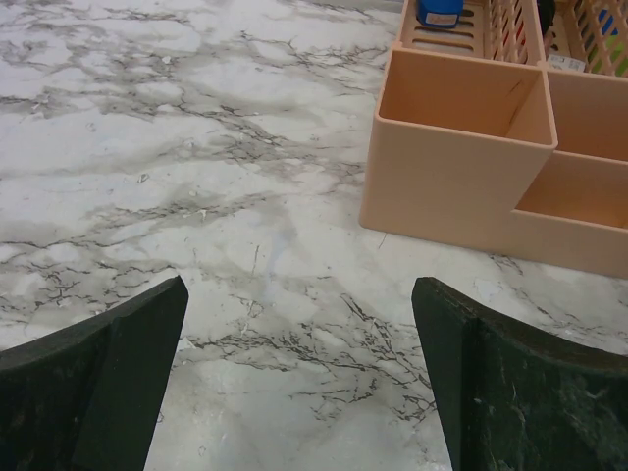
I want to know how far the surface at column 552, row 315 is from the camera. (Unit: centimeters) about 22.0 centimetres
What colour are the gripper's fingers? Dark, nearly black
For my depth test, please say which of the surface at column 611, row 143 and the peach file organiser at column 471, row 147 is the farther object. the surface at column 611, row 143
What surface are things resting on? They are on a white surface with grey marble-like veining.
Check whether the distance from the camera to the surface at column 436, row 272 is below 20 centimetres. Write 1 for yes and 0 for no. 0
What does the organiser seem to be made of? It seems to be made of plastic.
